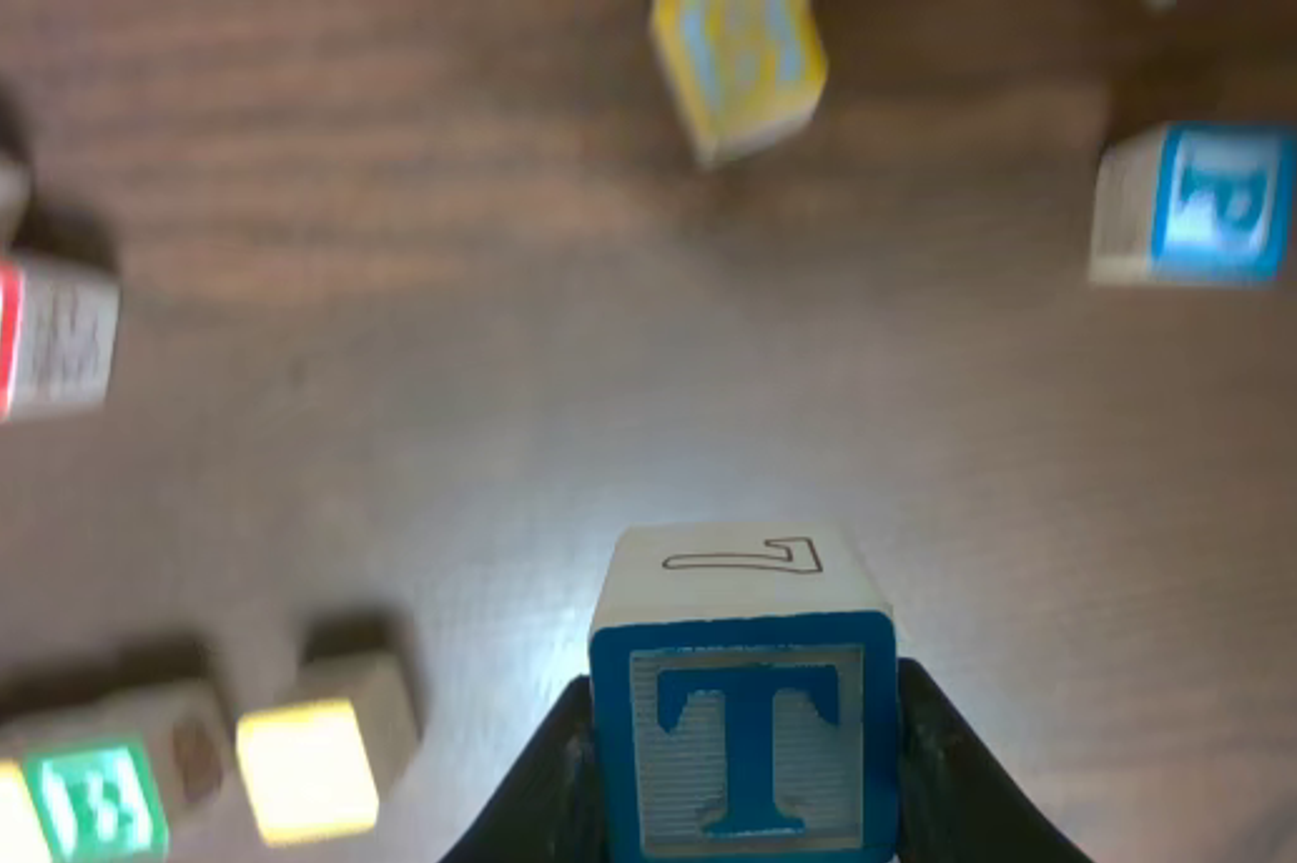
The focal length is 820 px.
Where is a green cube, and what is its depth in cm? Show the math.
Position in the image: (96, 794)
Opposite edges: (41, 819), (159, 795)
Size in pixels = sqrt((159 - 41)**2 + (819 - 795)**2) = 120 px
Real size ~ 2.8 cm
Depth = focal length * real size / size in pixels = 820 * 2.8 / 120 = 19.1 cm
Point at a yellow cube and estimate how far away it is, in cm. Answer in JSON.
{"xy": [738, 46], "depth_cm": 17.0}
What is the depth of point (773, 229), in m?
0.206
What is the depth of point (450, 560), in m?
0.219
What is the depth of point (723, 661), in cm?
7.9
